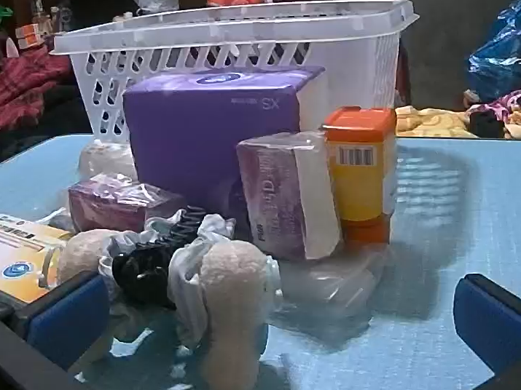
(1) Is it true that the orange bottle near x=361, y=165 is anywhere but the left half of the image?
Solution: yes
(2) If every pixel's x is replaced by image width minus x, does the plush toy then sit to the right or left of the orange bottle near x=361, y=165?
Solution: right
